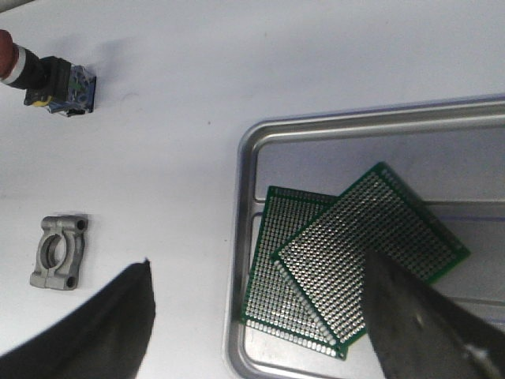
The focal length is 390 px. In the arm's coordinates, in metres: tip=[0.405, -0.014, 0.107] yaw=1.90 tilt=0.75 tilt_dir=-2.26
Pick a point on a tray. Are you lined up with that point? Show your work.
Tray: at (444, 148)
Where the gripper would land, going straight down: (333, 283)
Gap right in the picture: about 0.058 m
Gap up in the picture: about 0.059 m
Picture right, in the arm's axes = (cos(yaw), sin(yaw)) = (cos(1.90), sin(1.90)) = (-0.323, 0.946)
Picture up, in the arm's axes = (-sin(yaw), cos(yaw)) = (-0.946, -0.323)
Move = gap right * picture right + gap up * picture up = 0.058 * (-0.323, 0.946) + 0.059 * (-0.946, -0.323) = (-0.075, 0.036) m
New position = tip + move = (0.405, -0.014) + (-0.075, 0.036) = (0.330, 0.022) m
Length of the move = sqrt((-0.075)^2 + 0.036^2) = 0.083 m
Lined up (within 0.02 m)? 0.083 >= 0.02, so no
